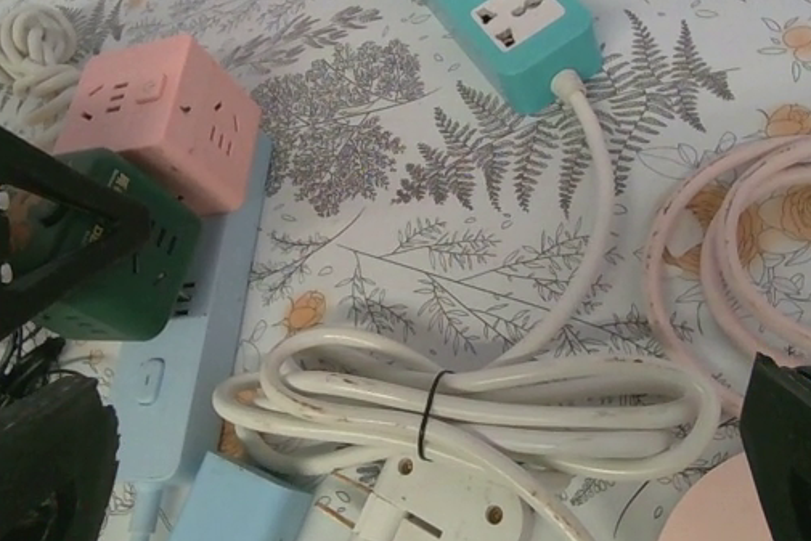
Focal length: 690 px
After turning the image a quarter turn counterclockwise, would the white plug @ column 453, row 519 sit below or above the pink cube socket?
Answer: Above
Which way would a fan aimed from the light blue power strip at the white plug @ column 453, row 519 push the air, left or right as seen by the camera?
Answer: Right
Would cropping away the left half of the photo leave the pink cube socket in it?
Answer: No
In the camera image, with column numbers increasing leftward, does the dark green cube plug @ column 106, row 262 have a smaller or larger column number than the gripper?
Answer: Larger
